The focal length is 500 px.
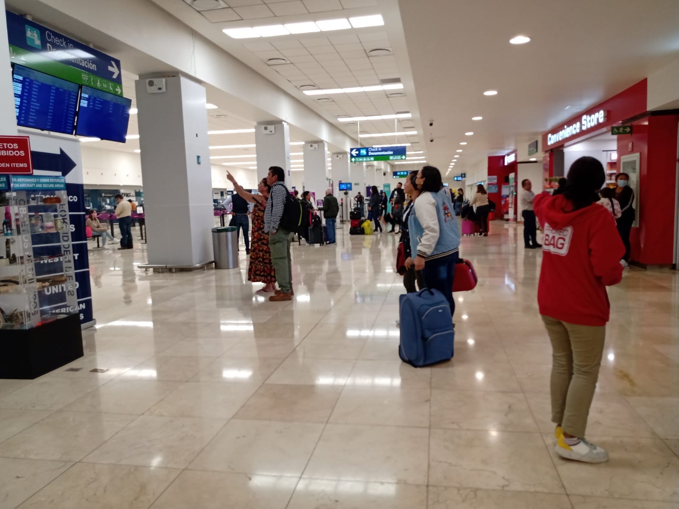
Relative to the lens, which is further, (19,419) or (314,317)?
(314,317)

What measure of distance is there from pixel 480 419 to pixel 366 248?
974 cm

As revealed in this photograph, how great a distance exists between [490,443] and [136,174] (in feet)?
89.6

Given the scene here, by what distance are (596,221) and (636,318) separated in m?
3.50

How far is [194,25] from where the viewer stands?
27.3 feet

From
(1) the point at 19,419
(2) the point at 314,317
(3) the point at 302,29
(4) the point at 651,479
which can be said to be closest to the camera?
(4) the point at 651,479

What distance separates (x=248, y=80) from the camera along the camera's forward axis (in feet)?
36.6

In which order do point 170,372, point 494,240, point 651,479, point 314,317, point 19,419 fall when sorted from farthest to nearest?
1. point 494,240
2. point 314,317
3. point 170,372
4. point 19,419
5. point 651,479

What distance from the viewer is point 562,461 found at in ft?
7.91

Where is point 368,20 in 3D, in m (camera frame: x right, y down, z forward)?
(0.48, -3.89, 8.26)

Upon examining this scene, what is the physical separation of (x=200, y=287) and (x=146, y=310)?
1.47m

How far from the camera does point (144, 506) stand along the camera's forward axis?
2162 mm

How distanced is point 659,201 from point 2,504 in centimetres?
939

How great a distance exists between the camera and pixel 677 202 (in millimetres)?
8172

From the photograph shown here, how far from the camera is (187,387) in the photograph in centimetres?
354

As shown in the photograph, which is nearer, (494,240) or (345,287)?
(345,287)

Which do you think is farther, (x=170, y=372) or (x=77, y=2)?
(x=77, y=2)

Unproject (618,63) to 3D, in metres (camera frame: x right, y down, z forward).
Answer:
(4.23, -2.89, 7.49)

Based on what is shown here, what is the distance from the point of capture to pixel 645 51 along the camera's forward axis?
686 centimetres

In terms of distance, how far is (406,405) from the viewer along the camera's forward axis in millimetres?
3102

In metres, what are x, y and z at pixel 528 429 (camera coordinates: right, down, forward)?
(1.05, 0.97, 2.74)

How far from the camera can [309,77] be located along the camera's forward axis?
1192 cm

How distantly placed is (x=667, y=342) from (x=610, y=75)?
18.6ft
